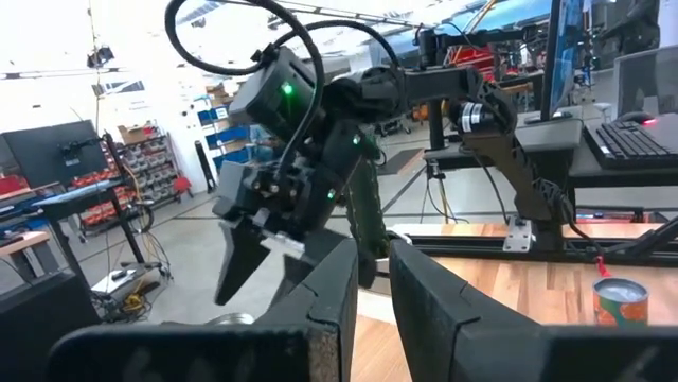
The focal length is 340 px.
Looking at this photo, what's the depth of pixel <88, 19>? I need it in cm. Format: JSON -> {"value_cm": 433}
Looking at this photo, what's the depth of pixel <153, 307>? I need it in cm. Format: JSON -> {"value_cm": 276}
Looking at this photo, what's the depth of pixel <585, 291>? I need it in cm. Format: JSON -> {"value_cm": 59}
